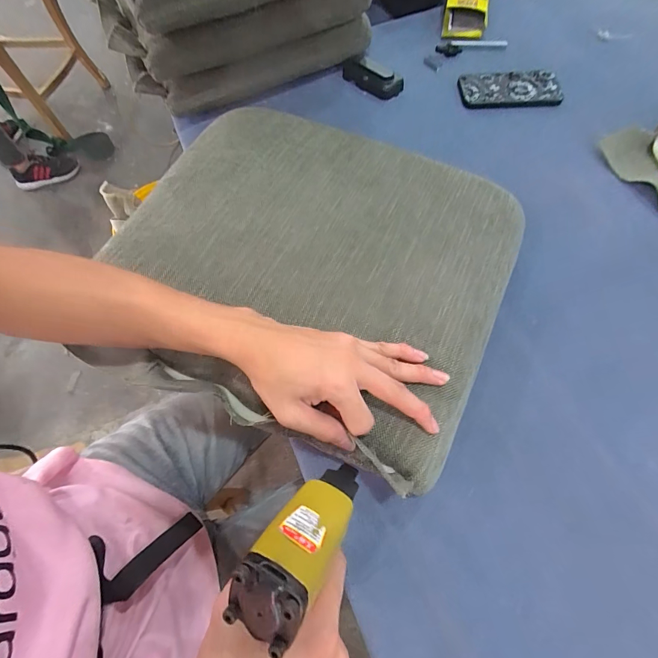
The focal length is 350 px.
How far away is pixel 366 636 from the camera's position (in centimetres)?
30.0

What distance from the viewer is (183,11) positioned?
0.433 m

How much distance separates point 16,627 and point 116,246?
1.081 ft

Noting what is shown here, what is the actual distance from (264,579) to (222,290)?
0.261m

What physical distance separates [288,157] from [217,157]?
88mm

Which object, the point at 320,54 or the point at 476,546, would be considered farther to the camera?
the point at 320,54

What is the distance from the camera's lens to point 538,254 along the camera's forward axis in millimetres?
451

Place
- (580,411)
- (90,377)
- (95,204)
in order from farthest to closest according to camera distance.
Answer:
(95,204) > (90,377) > (580,411)

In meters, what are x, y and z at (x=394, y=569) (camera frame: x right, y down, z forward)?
(0.060, 0.219, 0.319)

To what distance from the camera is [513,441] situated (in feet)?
1.198

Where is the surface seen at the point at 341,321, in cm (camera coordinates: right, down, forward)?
(1.3, -0.8, 35.5)

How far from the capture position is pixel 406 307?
1.174 ft

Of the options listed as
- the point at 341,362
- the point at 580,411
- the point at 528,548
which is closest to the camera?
the point at 341,362

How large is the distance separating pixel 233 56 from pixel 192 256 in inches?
13.69

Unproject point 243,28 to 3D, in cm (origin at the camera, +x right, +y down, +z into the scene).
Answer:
(-12.0, -42.0, 48.8)

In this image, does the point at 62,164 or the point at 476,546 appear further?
the point at 62,164

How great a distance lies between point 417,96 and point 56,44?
1.936 meters

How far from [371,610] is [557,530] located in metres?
0.190

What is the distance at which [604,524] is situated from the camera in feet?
1.090

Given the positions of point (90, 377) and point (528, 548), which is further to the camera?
point (90, 377)

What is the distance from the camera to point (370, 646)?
29.6 centimetres

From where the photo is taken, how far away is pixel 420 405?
0.296 meters

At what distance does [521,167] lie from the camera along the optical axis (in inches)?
20.46
